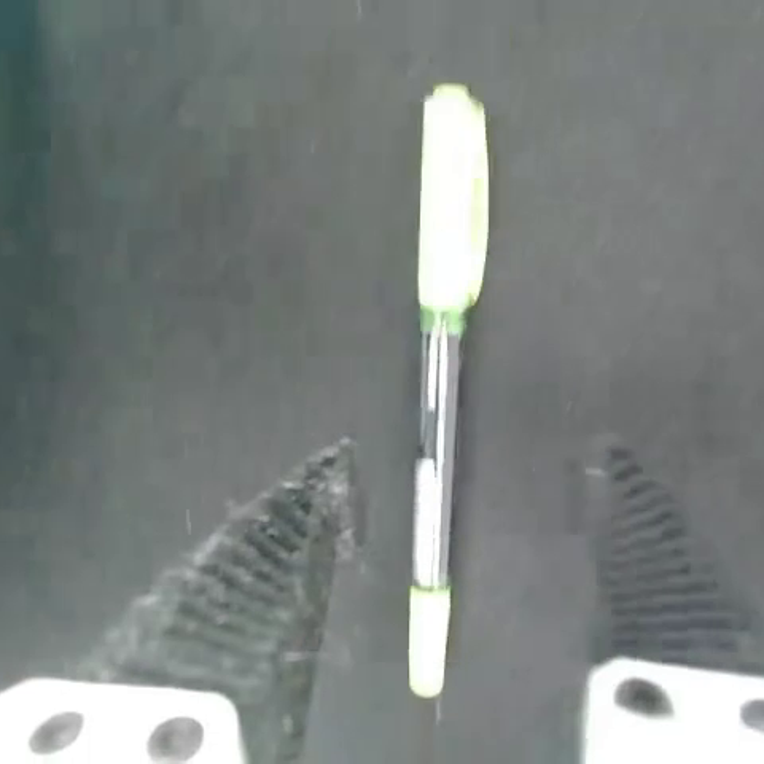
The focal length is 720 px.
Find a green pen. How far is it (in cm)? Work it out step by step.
Location: (443, 398)
Edge pixels: (440, 695), (458, 85)
Size in pixels = sqrt((458 - 440)**2 + (695 - 85)**2) = 610 px
True size ~ 15.7 cm
Distance from the camera = focal length * true size / size in pixels = 720 * 15.7 / 610 = 18.5 cm
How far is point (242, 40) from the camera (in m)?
0.159
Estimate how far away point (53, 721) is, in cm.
7.4
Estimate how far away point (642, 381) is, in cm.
18.5
